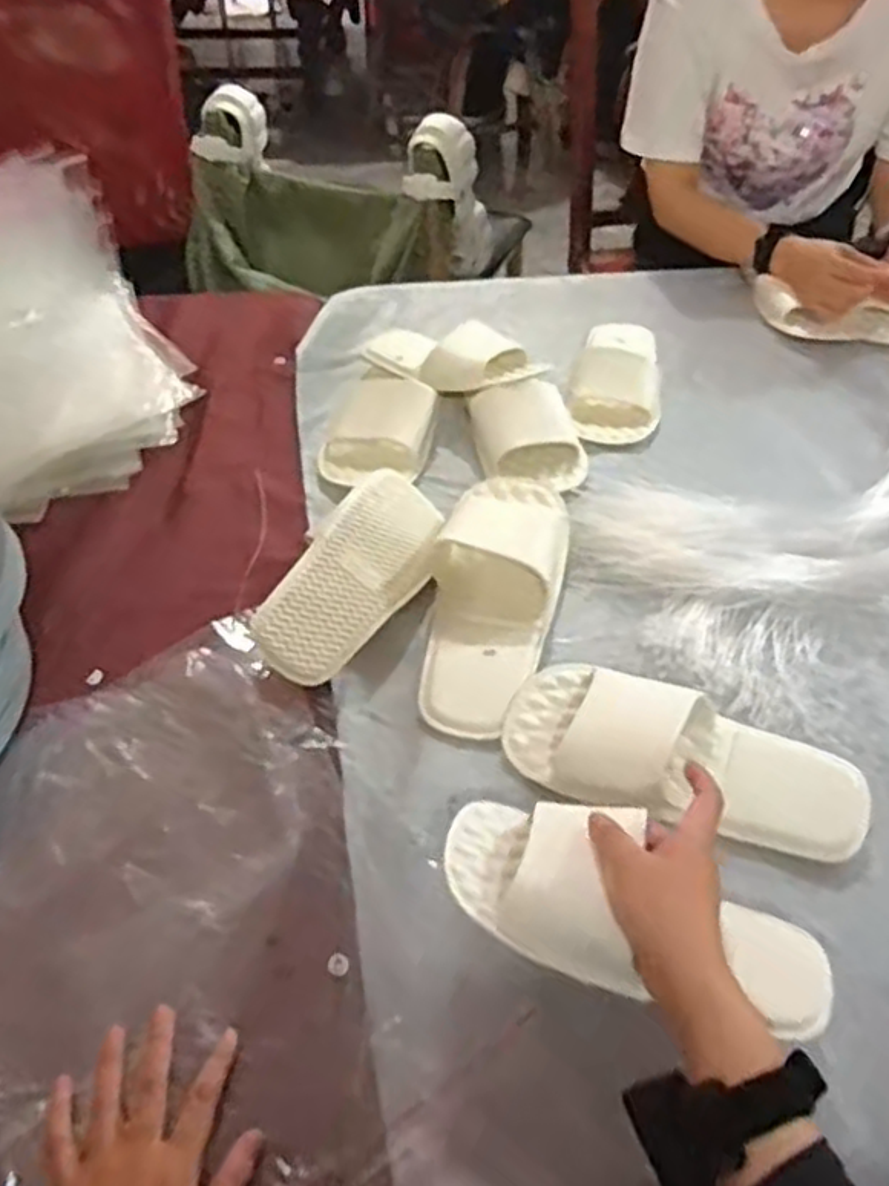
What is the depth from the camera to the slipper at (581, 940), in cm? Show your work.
Opposite edges: (451, 822), (822, 1035)
Physical span across the line of sight ≈ 25.4 cm
Apparent span = √((822 - 451)² + (1035 - 822)²) = 428 px
Focal length ≈ 920 px
Distance = focal length · physical span / apparent span = 920 · 25.4 / 428 = 54.6 cm
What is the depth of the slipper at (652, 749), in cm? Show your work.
Opposite edges: (506, 714), (872, 810)
Physical span across the line of sight ≈ 26.8 cm
Apparent span = √((872 - 506)² + (810 - 714)²) = 378 px
Distance = focal length · physical span / apparent span = 920 · 26.8 / 378 = 65.2 cm
